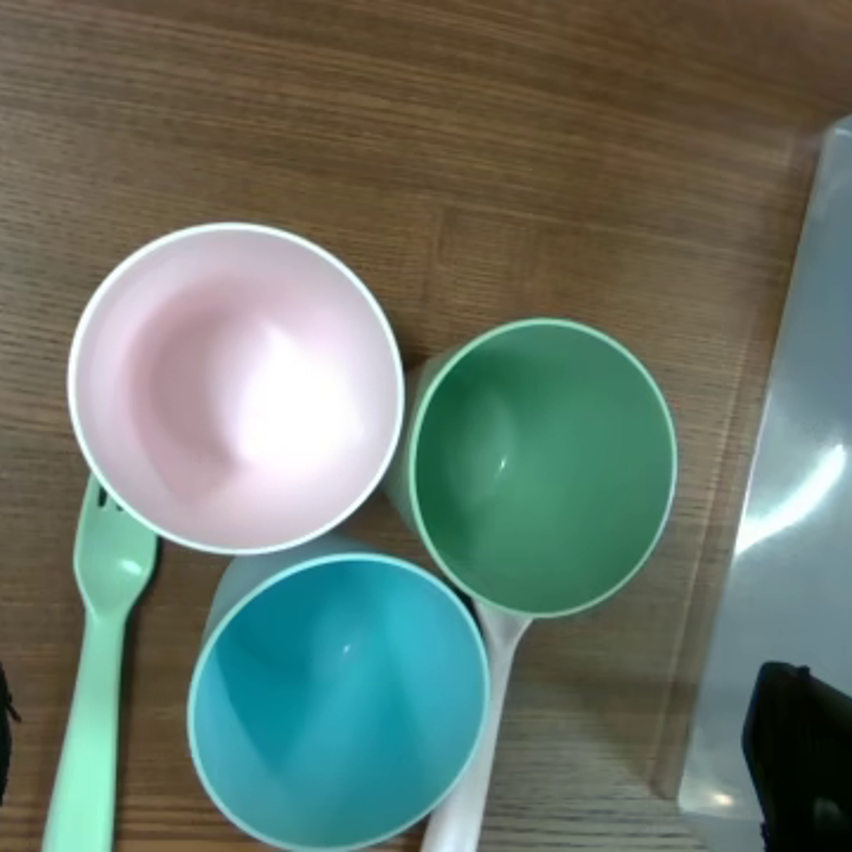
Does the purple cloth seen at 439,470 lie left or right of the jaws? This photo doesn't show any purple cloth.
